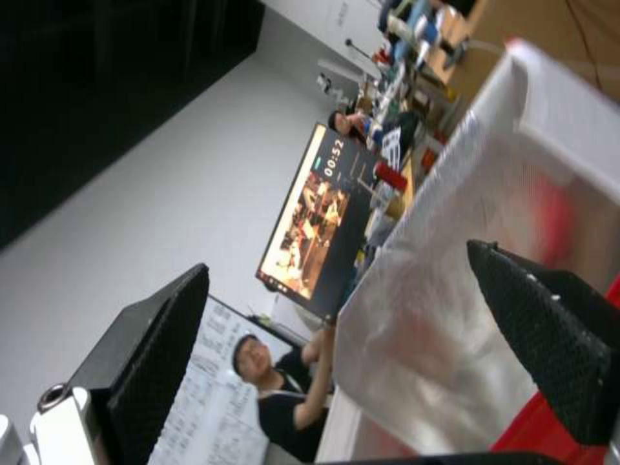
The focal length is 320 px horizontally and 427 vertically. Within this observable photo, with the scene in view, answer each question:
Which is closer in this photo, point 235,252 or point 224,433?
point 224,433

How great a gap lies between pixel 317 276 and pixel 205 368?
4.737ft

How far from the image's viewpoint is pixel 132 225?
2725mm

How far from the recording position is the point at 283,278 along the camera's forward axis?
130.9 centimetres

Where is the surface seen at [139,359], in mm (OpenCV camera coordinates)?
(-41, 23, 77)

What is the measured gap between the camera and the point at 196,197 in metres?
3.18

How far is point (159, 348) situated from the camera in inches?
3.35

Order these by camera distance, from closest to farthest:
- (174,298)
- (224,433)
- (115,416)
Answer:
(115,416), (174,298), (224,433)

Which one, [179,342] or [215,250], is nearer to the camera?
[179,342]

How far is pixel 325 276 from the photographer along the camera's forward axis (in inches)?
51.58

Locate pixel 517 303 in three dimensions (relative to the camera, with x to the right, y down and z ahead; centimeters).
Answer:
(6.3, 1.5, 9.4)

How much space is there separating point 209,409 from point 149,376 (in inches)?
94.93

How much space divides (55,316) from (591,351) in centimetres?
276.4

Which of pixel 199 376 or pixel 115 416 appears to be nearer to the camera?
pixel 115 416

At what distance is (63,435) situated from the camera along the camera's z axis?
61 millimetres

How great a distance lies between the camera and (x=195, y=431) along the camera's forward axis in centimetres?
212.5

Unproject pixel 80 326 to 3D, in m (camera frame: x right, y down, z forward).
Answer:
(-1.574, 0.465, 2.163)

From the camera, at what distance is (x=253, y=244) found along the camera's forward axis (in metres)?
3.17

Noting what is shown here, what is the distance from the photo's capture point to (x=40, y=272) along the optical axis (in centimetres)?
224.2

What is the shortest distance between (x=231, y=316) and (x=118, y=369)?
2653mm

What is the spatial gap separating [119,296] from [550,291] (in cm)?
275.6

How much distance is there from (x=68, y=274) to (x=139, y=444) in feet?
9.27

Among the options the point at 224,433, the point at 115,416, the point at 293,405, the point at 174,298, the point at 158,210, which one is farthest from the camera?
the point at 158,210
